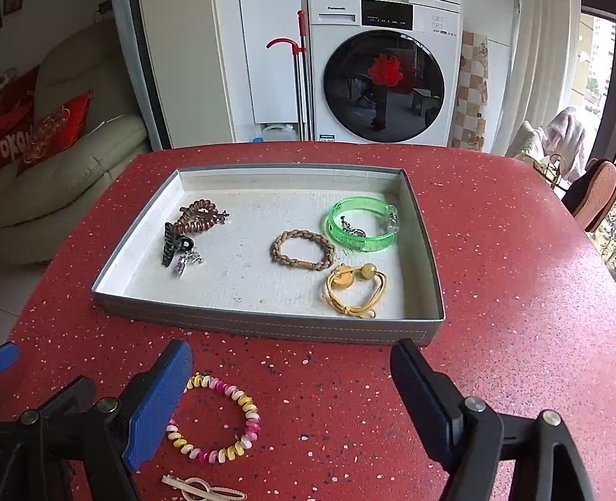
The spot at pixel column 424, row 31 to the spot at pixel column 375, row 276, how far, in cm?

Around 111.9 cm.

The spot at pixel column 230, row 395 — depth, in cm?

Around 19.0 cm.

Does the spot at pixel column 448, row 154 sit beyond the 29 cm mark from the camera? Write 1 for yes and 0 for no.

1

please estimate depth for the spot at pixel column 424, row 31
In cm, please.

Around 86.0 cm.

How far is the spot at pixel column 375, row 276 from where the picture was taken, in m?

Around 0.262 m.

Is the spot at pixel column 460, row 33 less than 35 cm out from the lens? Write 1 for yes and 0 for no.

0

